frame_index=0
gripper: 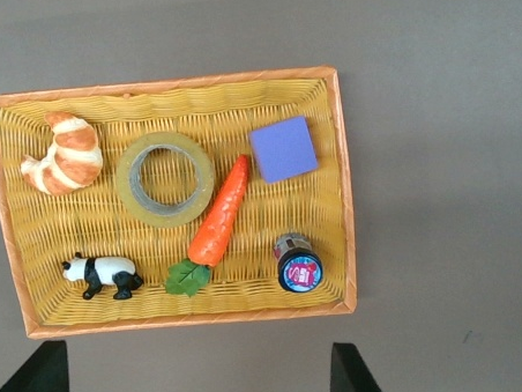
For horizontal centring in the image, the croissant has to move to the right.
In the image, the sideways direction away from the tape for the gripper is right.
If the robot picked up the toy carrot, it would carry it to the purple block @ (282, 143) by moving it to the right in the frame.
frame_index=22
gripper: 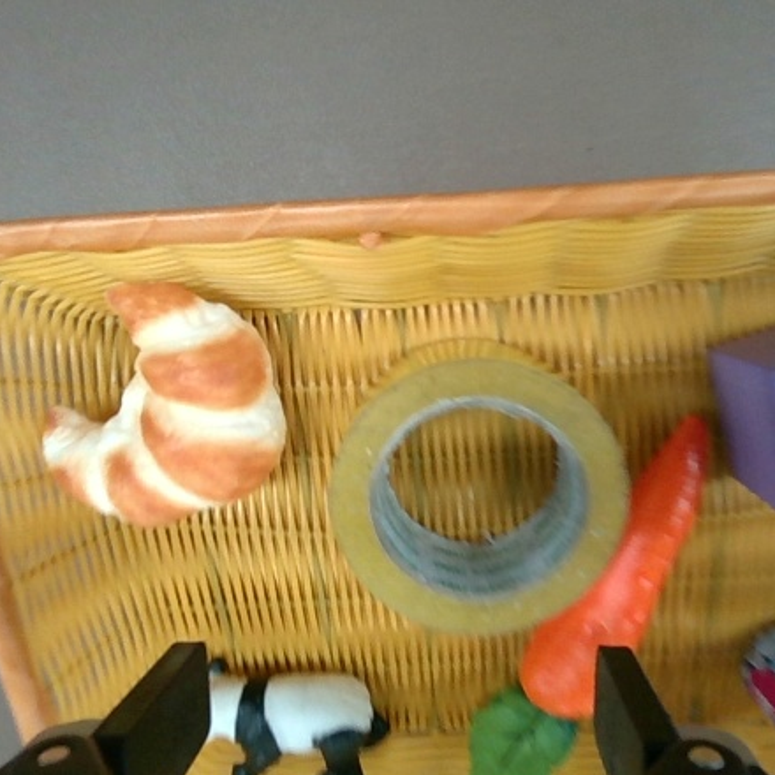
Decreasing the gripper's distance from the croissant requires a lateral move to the left.
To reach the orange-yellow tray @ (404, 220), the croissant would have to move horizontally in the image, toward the right.
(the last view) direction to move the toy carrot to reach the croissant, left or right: left
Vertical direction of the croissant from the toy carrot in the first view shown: up
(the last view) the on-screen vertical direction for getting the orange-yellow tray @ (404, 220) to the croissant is down
